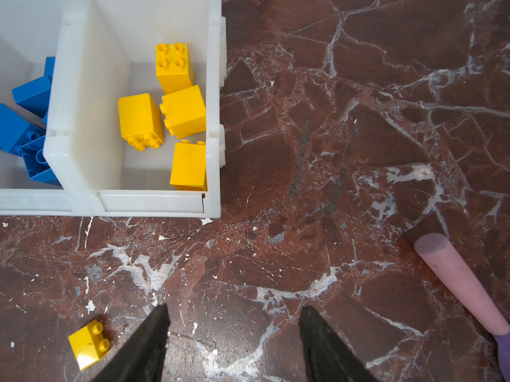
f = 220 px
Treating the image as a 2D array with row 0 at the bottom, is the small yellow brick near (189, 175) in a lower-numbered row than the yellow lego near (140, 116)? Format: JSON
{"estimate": "yes"}
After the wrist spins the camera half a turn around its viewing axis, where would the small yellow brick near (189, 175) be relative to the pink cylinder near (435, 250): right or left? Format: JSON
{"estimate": "right"}
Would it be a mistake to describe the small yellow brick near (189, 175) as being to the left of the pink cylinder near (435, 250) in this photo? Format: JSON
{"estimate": "no"}
